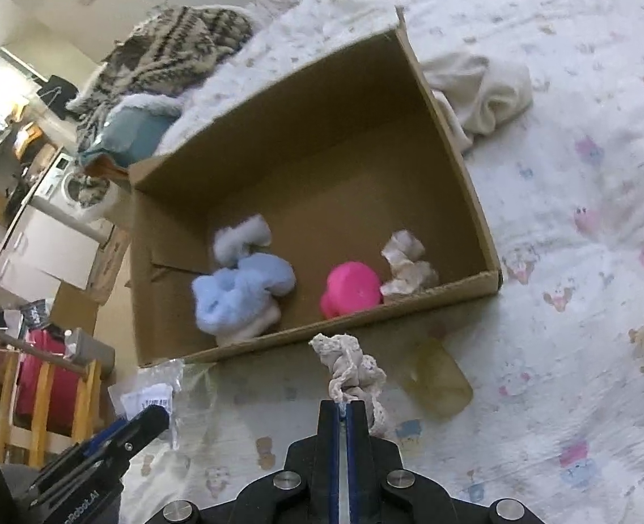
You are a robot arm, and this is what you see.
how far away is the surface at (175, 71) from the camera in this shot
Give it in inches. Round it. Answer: 28 in
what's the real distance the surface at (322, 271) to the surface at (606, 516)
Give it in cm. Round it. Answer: 28 cm
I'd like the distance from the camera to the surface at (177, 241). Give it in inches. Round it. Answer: 14 in
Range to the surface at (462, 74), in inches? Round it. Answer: 11 in
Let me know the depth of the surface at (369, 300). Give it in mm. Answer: 258 mm
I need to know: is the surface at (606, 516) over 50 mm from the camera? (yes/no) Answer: yes
